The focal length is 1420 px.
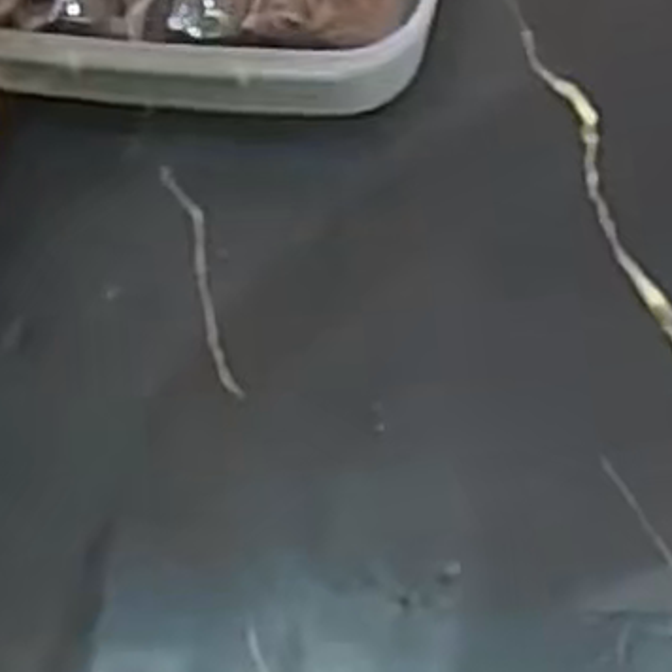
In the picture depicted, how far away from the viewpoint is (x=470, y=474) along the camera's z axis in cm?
47.3

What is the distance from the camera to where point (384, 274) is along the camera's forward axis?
0.504 m

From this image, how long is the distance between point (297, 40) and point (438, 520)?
0.581 ft

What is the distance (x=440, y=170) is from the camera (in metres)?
0.518

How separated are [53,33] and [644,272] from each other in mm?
224

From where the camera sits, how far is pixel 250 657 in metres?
0.451

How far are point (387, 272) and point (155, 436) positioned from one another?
0.098 m

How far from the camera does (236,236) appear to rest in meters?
0.515

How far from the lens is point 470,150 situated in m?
0.521

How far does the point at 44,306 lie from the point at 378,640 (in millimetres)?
163

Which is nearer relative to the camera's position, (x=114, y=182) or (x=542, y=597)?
(x=542, y=597)

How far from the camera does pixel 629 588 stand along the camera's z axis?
452 mm

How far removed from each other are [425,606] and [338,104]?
19.1cm

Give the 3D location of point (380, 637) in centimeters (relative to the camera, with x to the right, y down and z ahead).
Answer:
(1.4, 9.3, 45.1)

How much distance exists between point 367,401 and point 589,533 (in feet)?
0.286

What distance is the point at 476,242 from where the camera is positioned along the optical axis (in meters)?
0.505

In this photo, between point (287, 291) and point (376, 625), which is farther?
point (287, 291)

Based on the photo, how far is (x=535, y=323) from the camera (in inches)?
19.32

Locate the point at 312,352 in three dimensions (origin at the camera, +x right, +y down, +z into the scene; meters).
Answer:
(-0.008, 0.005, 0.497)

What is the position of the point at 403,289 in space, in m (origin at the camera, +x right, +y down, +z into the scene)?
(0.024, -0.016, 0.501)
